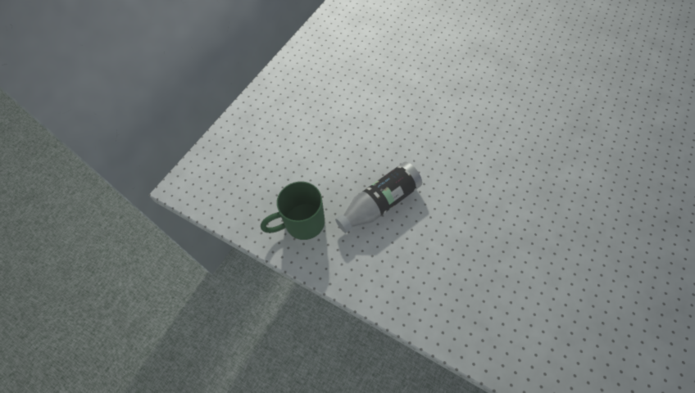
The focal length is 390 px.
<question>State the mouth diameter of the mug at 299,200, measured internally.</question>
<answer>7.0 cm</answer>
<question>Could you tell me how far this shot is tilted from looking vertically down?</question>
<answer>28°</answer>
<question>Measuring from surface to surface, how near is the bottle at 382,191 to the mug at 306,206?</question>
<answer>2.0 cm</answer>
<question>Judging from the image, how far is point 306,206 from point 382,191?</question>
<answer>14.4 cm</answer>
